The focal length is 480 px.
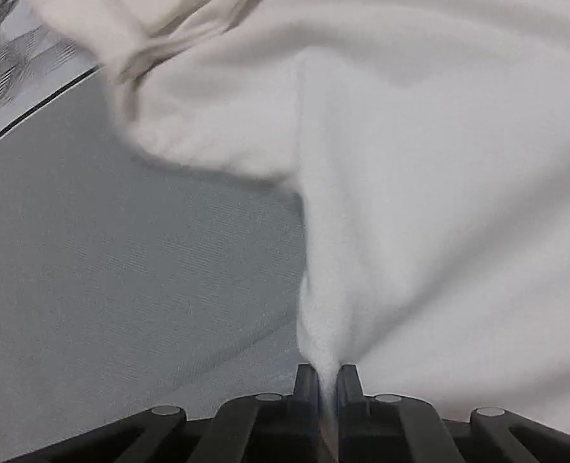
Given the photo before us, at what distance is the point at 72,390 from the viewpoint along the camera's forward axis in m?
0.19

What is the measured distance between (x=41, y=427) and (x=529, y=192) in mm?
240

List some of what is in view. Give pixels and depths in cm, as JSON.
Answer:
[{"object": "white garment", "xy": [468, 142], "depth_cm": 19.1}, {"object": "grey bedcover", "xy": [55, 269], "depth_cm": 21.2}]

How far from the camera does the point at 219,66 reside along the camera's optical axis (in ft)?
0.72

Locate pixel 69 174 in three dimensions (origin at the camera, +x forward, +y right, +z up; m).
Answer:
(0.231, -0.113, 0.031)

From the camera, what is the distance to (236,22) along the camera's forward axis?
0.23 m

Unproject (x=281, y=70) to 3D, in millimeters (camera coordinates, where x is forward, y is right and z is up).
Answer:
(220, -3, 77)

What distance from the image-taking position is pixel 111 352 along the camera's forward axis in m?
0.20

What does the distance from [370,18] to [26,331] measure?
0.750 feet

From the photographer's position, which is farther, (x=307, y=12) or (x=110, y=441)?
(x=307, y=12)

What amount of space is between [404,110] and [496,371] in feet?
0.38

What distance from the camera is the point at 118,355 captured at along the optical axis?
0.19 m

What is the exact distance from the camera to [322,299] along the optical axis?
0.16 metres

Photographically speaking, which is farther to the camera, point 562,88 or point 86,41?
point 86,41

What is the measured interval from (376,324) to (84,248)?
14.0 centimetres

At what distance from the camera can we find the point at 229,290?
0.20m

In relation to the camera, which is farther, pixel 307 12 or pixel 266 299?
pixel 307 12

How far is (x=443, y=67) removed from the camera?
208 mm
